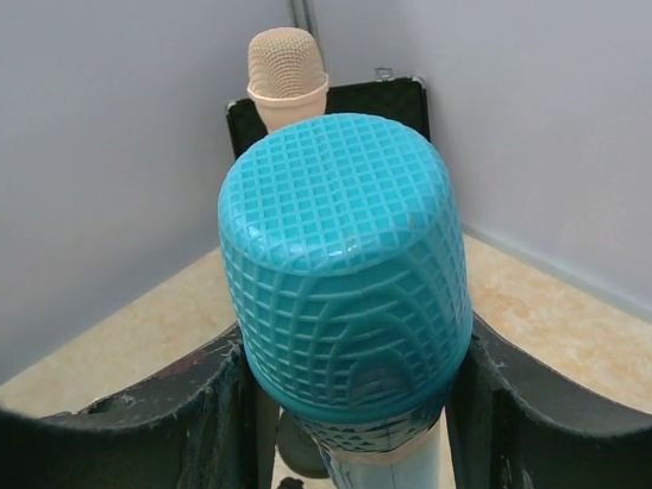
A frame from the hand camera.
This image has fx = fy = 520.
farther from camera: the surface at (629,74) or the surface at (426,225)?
the surface at (629,74)
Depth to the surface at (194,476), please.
70 millimeters
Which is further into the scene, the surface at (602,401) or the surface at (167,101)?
the surface at (167,101)
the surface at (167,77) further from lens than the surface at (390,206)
yes
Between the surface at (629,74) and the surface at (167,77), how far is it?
616 millimeters
